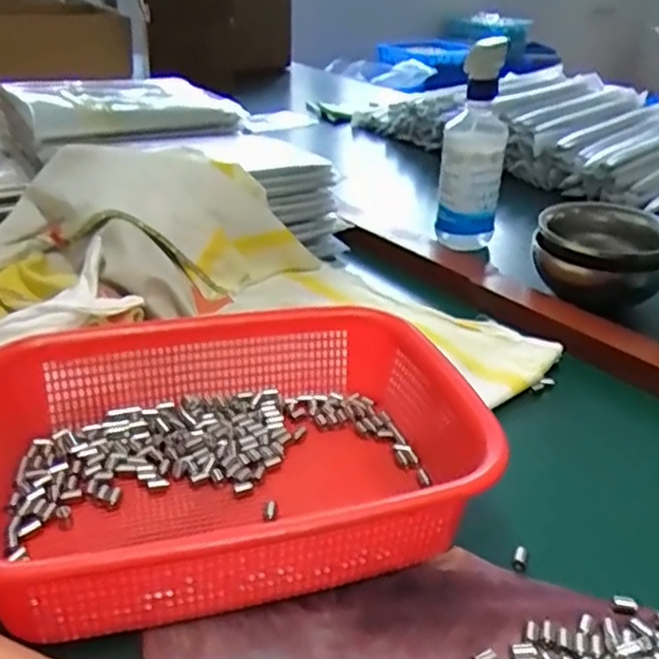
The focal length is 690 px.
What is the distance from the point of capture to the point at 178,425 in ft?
1.531

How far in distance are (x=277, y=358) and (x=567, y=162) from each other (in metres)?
0.665

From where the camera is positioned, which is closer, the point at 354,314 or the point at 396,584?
the point at 396,584

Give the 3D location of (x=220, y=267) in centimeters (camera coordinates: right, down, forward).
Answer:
(-10.4, -5.9, 66.5)

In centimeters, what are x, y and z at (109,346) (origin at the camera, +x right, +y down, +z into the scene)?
(-14.7, 1.1, 46.7)

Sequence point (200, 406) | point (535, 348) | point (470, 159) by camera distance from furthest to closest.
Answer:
1. point (470, 159)
2. point (535, 348)
3. point (200, 406)

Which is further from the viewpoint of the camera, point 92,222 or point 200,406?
point 92,222

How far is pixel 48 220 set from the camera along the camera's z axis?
70.6cm

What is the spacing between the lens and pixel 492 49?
698 mm

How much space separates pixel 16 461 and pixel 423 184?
898 millimetres

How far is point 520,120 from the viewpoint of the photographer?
3.334ft

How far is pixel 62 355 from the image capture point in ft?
1.511

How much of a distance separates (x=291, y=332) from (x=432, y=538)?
0.190m

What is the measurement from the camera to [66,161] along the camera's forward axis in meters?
0.665

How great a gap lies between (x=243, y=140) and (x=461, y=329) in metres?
0.393

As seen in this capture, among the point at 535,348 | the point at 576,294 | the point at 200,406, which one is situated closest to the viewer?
the point at 200,406

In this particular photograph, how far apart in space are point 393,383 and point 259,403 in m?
0.098

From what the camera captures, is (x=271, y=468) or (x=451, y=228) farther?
(x=451, y=228)

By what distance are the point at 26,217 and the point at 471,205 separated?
475 millimetres

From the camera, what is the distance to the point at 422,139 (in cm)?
116.5

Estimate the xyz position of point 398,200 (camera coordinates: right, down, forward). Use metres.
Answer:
(0.120, -0.223, 1.203)

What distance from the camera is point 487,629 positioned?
354 mm

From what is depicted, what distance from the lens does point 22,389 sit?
442 millimetres
